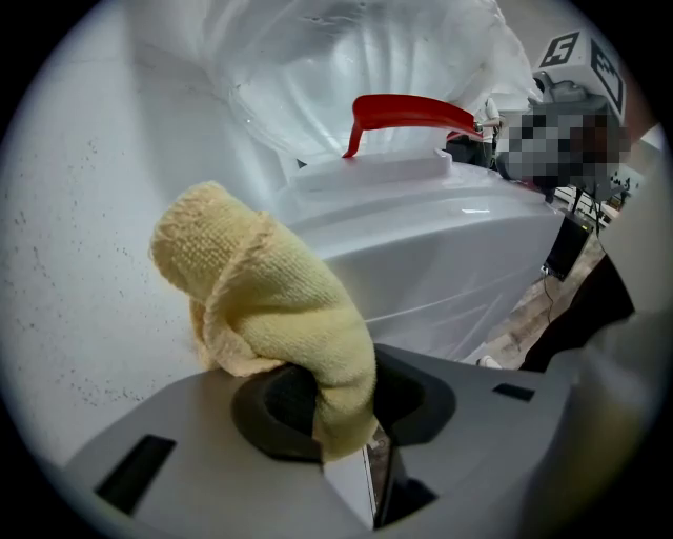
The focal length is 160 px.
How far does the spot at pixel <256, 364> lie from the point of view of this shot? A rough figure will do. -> Its depth is about 6 centimeters.
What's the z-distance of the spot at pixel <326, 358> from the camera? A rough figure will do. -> About 6 centimeters from the camera.
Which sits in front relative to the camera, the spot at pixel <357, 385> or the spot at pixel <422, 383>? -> Should be the spot at pixel <422, 383>.
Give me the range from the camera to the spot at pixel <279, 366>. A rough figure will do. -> Estimated at 6 centimeters.
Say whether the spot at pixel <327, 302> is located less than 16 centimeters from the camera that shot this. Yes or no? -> Yes
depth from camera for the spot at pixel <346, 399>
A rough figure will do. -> That's 7 centimeters.
